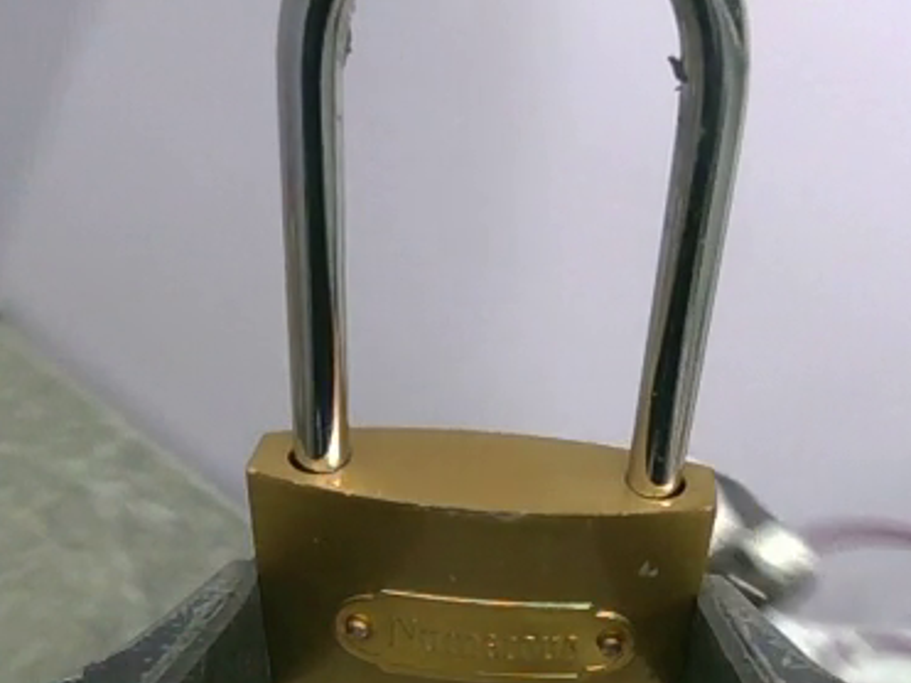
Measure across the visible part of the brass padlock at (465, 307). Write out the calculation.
Physical span ~ 4.7 cm
Edge pixels: (288, 295), (704, 324)
Span in the image = sqrt((704 - 288)**2 + (324 - 295)**2) = 417 px
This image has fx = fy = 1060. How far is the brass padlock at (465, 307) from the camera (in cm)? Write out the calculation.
Depth = focal length * physical span / span in the image = 1060 * 4.7 / 417 = 11.9 cm
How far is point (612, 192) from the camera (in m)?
0.84
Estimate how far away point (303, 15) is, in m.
0.10
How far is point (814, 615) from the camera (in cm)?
96.1
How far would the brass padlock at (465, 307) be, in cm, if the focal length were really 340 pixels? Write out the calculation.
Depth = focal length * physical span / span in the image = 340 * 4.7 / 417 = 3.8 cm
